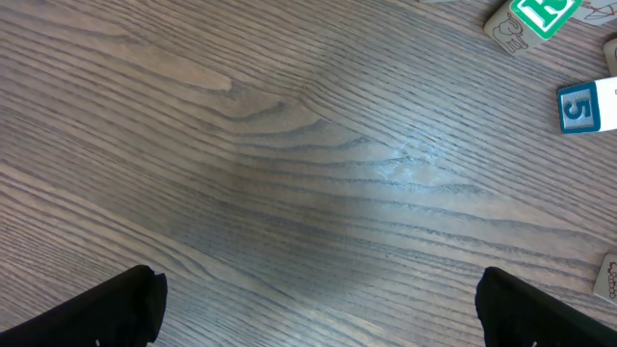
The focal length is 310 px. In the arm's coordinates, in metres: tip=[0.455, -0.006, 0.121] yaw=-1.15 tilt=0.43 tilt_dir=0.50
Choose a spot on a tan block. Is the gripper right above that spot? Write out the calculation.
Tan block: at (506, 29)
Going straight down, the gripper lands at: (314, 217)
Gap right in the image ≈ 0.118 m
Gap up in the image ≈ 0.122 m
Image right, in the arm's axes = (cos(yaw), sin(yaw)) = (cos(-1.15), sin(-1.15)) = (0.408, -0.913)
Image up, in the arm's axes = (-sin(yaw), cos(yaw)) = (0.913, 0.408)
Move = gap right × image right + gap up × image up = 0.118 × (0.408, -0.913) + 0.122 × (0.913, 0.408) = (0.160, -0.058) m
Target = tip + move = (0.455, -0.006) + (0.160, -0.058) = (0.615, -0.064) m
Length of the move = √(0.160² + (-0.058)²) = 0.170 m
Lined up (within 0.02 m)? 0.170 ≥ 0.02, so no
